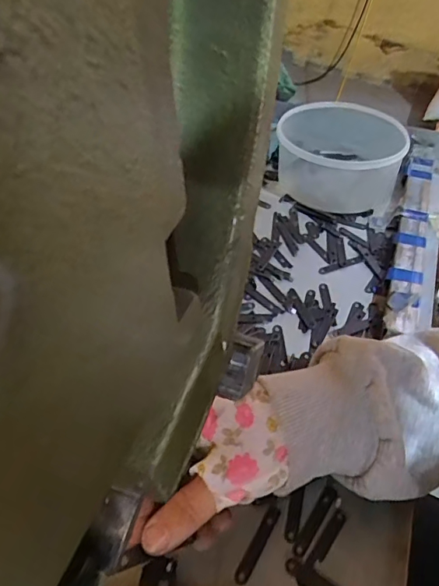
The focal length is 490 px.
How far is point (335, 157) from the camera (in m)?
0.557
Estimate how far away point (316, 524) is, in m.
0.324
